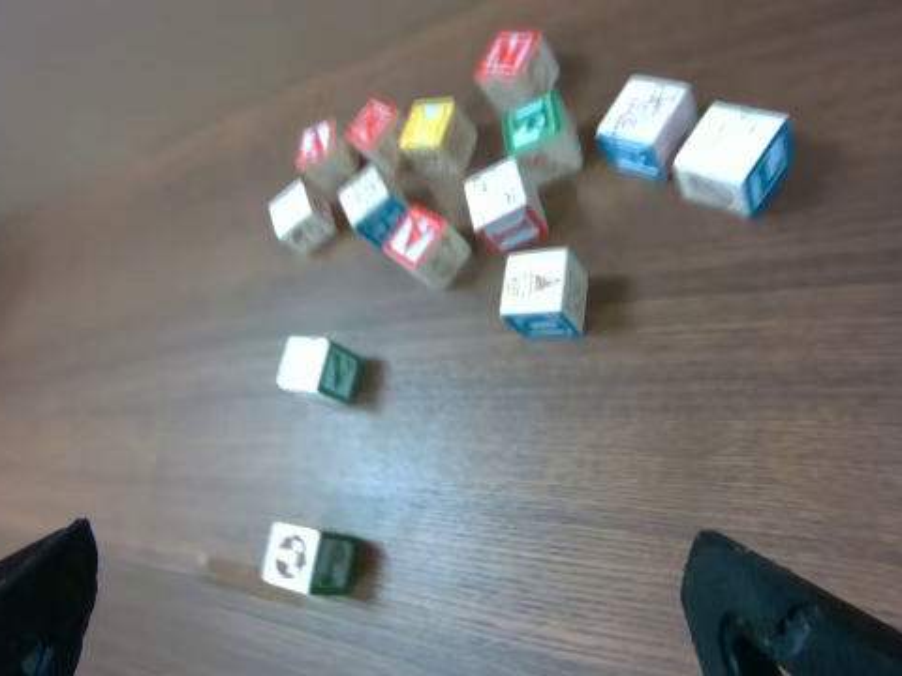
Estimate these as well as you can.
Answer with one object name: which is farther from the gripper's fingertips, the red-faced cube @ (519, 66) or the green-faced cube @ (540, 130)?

the red-faced cube

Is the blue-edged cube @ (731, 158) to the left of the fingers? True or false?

false

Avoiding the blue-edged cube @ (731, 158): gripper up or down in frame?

down

